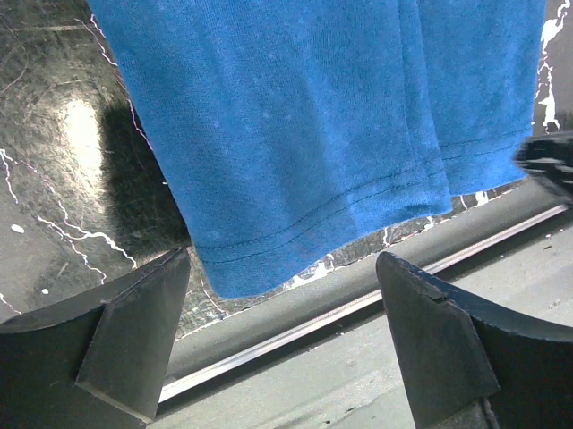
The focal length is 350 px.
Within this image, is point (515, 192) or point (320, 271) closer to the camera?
point (320, 271)

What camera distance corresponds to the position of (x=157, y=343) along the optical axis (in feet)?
0.380

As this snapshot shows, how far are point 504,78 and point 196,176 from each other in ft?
0.495

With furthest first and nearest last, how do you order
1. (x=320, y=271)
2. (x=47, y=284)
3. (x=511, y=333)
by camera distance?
1. (x=320, y=271)
2. (x=47, y=284)
3. (x=511, y=333)

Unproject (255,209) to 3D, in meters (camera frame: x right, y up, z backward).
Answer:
(-0.013, 0.003, -0.140)

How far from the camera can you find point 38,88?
12.1cm

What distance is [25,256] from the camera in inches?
5.54

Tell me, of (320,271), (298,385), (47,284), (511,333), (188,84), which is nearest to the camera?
(511,333)

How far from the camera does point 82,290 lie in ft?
0.500

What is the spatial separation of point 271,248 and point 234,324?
66mm

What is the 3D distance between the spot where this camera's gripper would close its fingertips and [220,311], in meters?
0.050

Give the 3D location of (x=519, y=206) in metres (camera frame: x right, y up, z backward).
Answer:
(0.148, 0.007, -0.220)

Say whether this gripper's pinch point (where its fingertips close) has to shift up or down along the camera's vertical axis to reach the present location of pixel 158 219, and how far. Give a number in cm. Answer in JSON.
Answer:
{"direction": "up", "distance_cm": 1.9}

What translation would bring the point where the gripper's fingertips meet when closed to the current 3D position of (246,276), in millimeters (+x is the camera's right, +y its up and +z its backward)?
(-15, -5, 3)

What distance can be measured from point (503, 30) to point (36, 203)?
0.698ft

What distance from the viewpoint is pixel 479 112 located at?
16.7cm

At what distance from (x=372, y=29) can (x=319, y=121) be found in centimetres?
4.1

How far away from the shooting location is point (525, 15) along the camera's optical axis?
15.7 cm

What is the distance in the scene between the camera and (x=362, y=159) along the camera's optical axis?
0.154 m

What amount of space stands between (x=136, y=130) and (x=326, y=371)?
0.168 meters

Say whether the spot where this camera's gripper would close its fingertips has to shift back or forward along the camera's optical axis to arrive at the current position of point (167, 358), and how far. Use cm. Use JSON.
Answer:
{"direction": "back", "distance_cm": 2.3}

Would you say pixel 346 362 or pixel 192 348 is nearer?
pixel 192 348

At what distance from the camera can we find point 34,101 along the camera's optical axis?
122 mm

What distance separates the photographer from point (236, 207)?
0.453 feet

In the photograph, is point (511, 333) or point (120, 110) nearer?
point (511, 333)

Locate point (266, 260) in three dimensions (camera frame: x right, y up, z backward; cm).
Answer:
(-0.9, -1.8, -14.6)

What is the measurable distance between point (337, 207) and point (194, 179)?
0.063m
